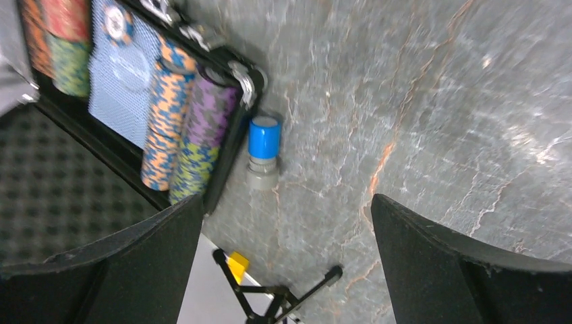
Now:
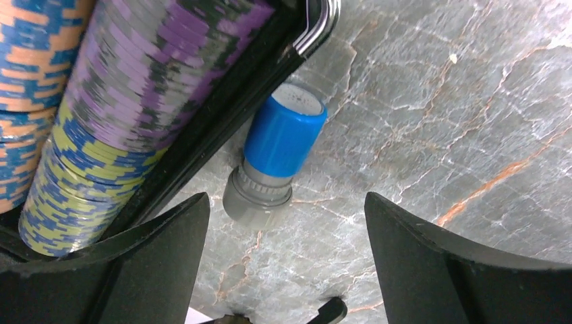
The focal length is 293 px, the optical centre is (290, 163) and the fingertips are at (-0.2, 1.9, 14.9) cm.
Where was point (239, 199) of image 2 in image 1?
[253, 177]
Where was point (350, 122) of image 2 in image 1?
[298, 132]
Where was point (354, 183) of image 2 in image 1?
[313, 168]
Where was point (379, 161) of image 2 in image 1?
[319, 152]
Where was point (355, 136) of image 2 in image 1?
[303, 139]
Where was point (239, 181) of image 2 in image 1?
[250, 165]
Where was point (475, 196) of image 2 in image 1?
[379, 170]
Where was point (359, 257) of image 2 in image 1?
[337, 225]
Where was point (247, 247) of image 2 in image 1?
[275, 221]
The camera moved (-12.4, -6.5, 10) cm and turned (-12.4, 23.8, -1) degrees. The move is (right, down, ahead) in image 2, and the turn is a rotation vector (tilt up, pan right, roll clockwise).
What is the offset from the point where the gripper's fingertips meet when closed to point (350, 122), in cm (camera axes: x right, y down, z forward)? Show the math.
Match in image 1: (298, 132)
Lens distortion: small
With the camera's turn undone = (298, 132) rotated by (12.4, -23.8, 1) degrees = (168, 58)
Disparity in x = 168 - 350 = -182 px
Pixels from centre = 168 - 290 = -122 px
Depth = (focal length * move right - pixels from centre * move ahead) / disparity = (293 * (-12.4) - (-122) * 10) / (-182) = (-3633.2 - (-1220)) / (-182) = -2413.2 / (-182) = 13.3 cm
Right of the camera = (x - centre x) * depth / focal length = (350 - 290) * 13.3 / 293 = 2.7 cm
Down from the camera = (y - centre y) * depth / focal length = (122 - 163) * 13.3 / 293 = -1.9 cm
From the fingertips = (right, down, depth) - fingertips = (2.7, -1.9, 13.3) - (-0.2, 1.9, 14.9) = (2.9, -3.8, -1.6) cm
Is that point where the fingertips would close? no
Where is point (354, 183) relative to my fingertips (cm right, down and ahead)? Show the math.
Match in image 1: (313, 168)
Lens distortion: small
With the camera's turn undone = (313, 168) rotated by (12.4, -23.8, 1) degrees = (186, 101)
Disparity in x = 186 - 354 = -168 px
Pixels from centre = 186 - 290 = -104 px
Depth = (focal length * move right - pixels from centre * move ahead) / disparity = (293 * (-12.4) - (-104) * 10) / (-168) = (-3633.2 - (-1040)) / (-168) = -2593.2 / (-168) = 15.4 cm
Right of the camera = (x - centre x) * depth / focal length = (354 - 290) * 15.4 / 293 = 3.4 cm
Down from the camera = (y - centre y) * depth / focal length = (183 - 163) * 15.4 / 293 = 1.1 cm
From the fingertips = (right, down, depth) - fingertips = (3.4, 1.1, 15.4) - (-0.2, 1.9, 14.9) = (3.6, -0.8, 0.5) cm
Is that point where the fingertips would close? maybe
